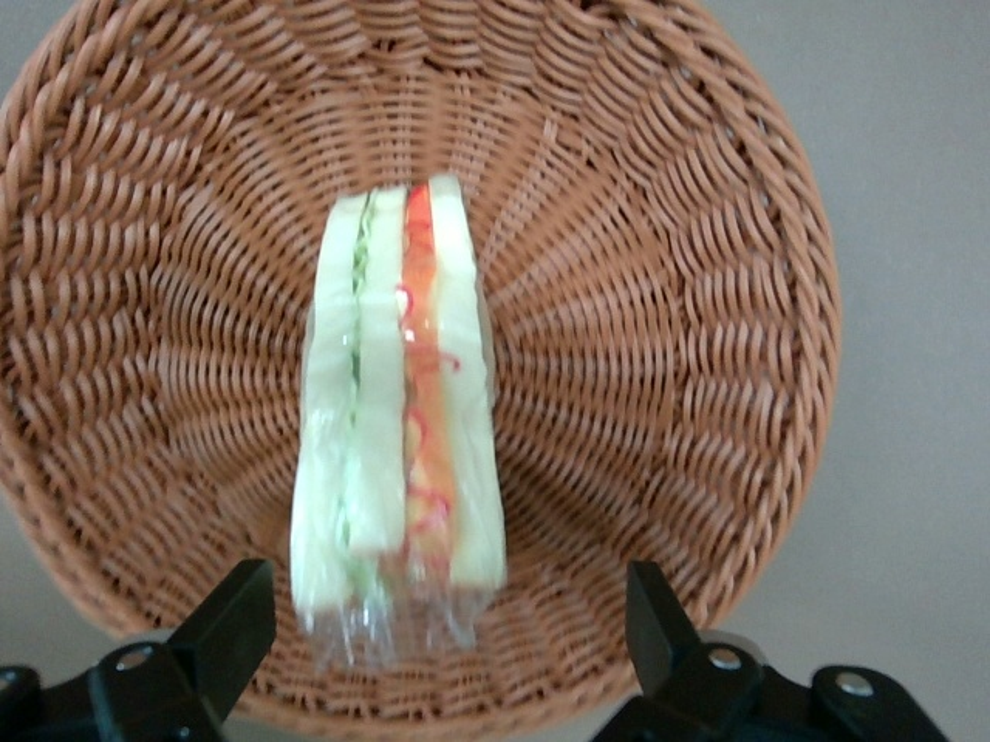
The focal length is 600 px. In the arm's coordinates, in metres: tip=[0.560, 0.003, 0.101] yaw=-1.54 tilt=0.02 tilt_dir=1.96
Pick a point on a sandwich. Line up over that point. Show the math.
Sandwich: pixel (401, 449)
Going straight down, the gripper lands at: (454, 571)
Error right in the picture ≈ -0.011 m
Error up in the picture ≈ 0.038 m
Picture right, in the arm's axes = (cos(yaw), sin(yaw)) = (cos(-1.54), sin(-1.54)) = (0.031, -1.000)
Picture up, in the arm's axes = (-sin(yaw), cos(yaw)) = (1.000, 0.031)
Move = error right · picture right + error up · picture up = -0.011 · (0.031, -1.000) + 0.038 · (1.000, 0.031) = (0.038, 0.012) m
Goal = tip + move = (0.560, 0.003) + (0.038, 0.012) = (0.598, 0.015) m
Length of the move = √(0.038² + 0.012²) = 0.040 m
Lined up to begin with (within 0.02 m)? 0.040 ≥ 0.02, so no
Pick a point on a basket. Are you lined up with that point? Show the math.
Basket: pixel (679, 296)
Going straight down, the gripper lands at: (454, 571)
Error right in the picture ≈ 0.083 m
Error up in the picture ≈ 0.070 m
Picture right, in the arm's axes = (cos(yaw), sin(yaw)) = (cos(-1.54), sin(-1.54)) = (0.031, -1.000)
Picture up, in the arm's axes = (-sin(yaw), cos(yaw)) = (1.000, 0.031)
Move = error right · picture right + error up · picture up = 0.083 · (0.031, -1.000) + 0.070 · (1.000, 0.031) = (0.073, -0.081) m
Goal = tip + move = (0.560, 0.003) + (0.073, -0.081) = (0.633, -0.078) m
Length of the move = √(0.073² + (-0.081)²) = 0.109 m
Lined up (within 0.02 m)? 0.109 ≥ 0.02, so no
